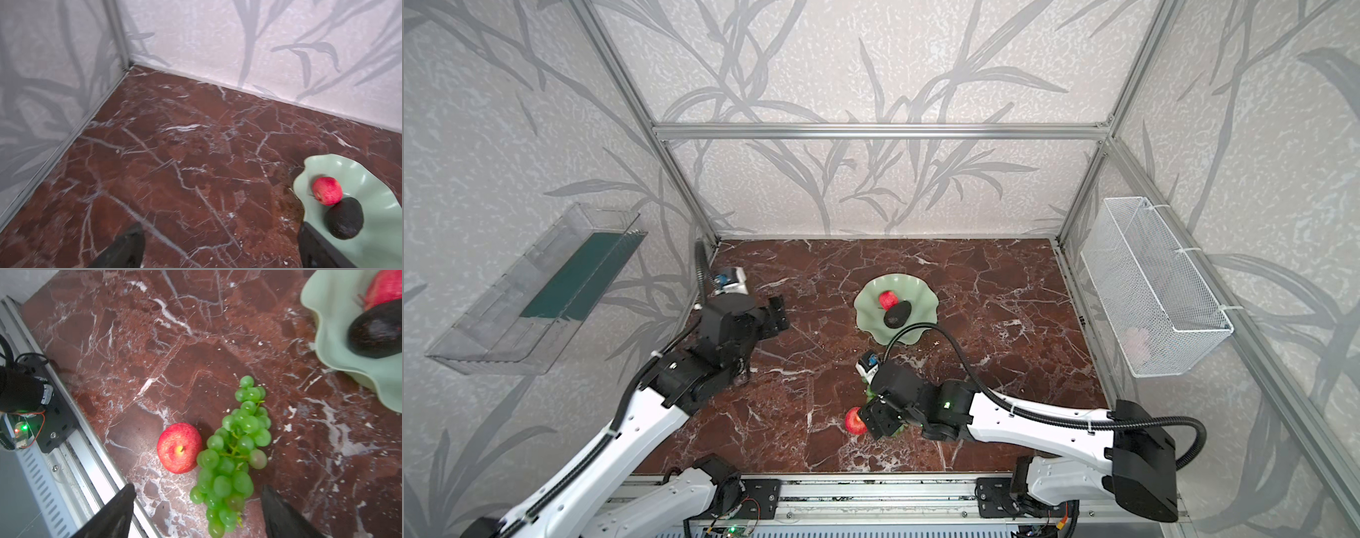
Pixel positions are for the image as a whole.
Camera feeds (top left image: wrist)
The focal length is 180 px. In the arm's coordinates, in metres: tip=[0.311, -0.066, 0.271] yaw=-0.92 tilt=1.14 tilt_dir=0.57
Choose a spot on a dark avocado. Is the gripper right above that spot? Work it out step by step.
Dark avocado: at (343, 218)
Spot straight below the gripper: (192, 265)
Gap right in the image ≈ 0.274 m
Gap up in the image ≈ 0.066 m
Image right, in the arm's axes = (cos(yaw), sin(yaw)) = (cos(-0.92), sin(-0.92)) = (0.606, -0.796)
Image up, in the arm's axes = (-sin(yaw), cos(yaw)) = (0.796, 0.606)
Move = gap right · image right + gap up · image up = 0.274 · (0.606, -0.796) + 0.066 · (0.796, 0.606) = (0.219, -0.178) m
Target = tip + move = (0.311, -0.066) + (0.219, -0.178) = (0.530, -0.244) m
Distance to move = √(0.219² + (-0.178)²) = 0.282 m
Lined up (within 0.02 m)? 0.282 ≥ 0.02, so no
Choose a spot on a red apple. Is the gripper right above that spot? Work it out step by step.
Red apple: at (326, 190)
Spot straight below the gripper: (192, 265)
Gap right in the image ≈ 0.259 m
Gap up in the image ≈ 0.116 m
Image right, in the arm's axes = (cos(yaw), sin(yaw)) = (cos(-0.92), sin(-0.92)) = (0.606, -0.796)
Image up, in the arm's axes = (-sin(yaw), cos(yaw)) = (0.796, 0.606)
Move = gap right · image right + gap up · image up = 0.259 · (0.606, -0.796) + 0.116 · (0.796, 0.606) = (0.249, -0.136) m
Target = tip + move = (0.311, -0.066) + (0.249, -0.136) = (0.560, -0.202) m
Distance to move = √(0.249² + (-0.136)²) = 0.284 m
Lined up (within 0.02 m)? 0.284 ≥ 0.02, so no
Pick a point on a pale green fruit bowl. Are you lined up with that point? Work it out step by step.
Pale green fruit bowl: at (393, 221)
Spot straight below the gripper: (192, 265)
Gap right in the image ≈ 0.391 m
Gap up in the image ≈ 0.067 m
Image right, in the arm's axes = (cos(yaw), sin(yaw)) = (cos(-0.92), sin(-0.92)) = (0.606, -0.796)
Image up, in the arm's axes = (-sin(yaw), cos(yaw)) = (0.796, 0.606)
Move = gap right · image right + gap up · image up = 0.391 · (0.606, -0.796) + 0.067 · (0.796, 0.606) = (0.290, -0.271) m
Target = tip + move = (0.311, -0.066) + (0.290, -0.271) = (0.601, -0.337) m
Distance to move = √(0.290² + (-0.271)²) = 0.397 m
Lined up (within 0.02 m)? 0.397 ≥ 0.02, so no
